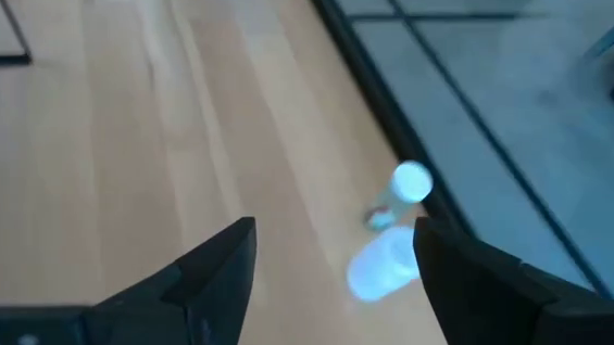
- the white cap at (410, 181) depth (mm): 233
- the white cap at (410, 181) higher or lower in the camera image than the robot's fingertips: higher
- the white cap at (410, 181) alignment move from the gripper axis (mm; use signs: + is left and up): [-59, -27]
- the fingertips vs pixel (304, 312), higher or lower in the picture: higher
